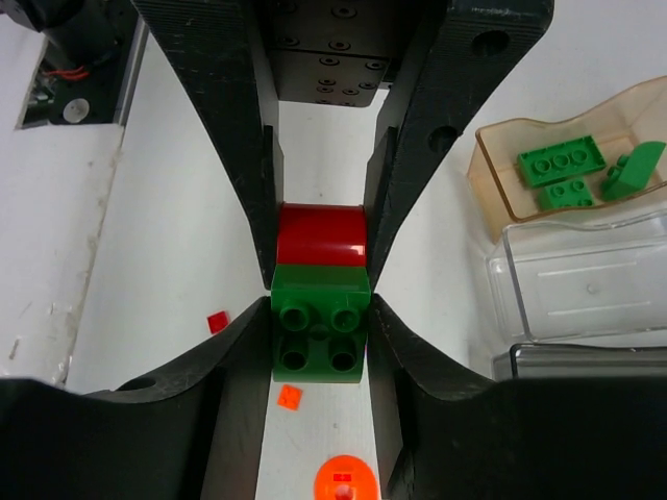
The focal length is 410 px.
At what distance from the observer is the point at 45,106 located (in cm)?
45.5

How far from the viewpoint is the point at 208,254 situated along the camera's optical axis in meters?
0.375

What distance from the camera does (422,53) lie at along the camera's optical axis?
9.5cm

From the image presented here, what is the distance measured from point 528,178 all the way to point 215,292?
287mm

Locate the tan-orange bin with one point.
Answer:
[490, 156]

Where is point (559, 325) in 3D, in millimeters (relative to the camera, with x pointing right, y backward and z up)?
(175, -320, -57)

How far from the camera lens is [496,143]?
1.069 ft

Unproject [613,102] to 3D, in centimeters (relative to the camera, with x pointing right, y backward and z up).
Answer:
(21.5, -31.5, 11.6)

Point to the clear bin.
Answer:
[584, 282]

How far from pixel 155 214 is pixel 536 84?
0.383 m

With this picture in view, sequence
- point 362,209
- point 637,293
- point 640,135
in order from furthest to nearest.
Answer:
point 640,135
point 637,293
point 362,209

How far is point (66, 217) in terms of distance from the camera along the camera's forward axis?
1.331 feet

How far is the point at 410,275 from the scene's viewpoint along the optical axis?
1.136 feet

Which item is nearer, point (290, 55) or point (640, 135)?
point (290, 55)

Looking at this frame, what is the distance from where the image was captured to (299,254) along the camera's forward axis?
147 millimetres

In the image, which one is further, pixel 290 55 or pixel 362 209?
pixel 362 209

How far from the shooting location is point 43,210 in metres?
0.412

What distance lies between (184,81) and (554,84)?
1.278 feet

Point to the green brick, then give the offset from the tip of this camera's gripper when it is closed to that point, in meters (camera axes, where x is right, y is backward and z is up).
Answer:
[320, 333], offset (0.000, 0.013, -0.007)
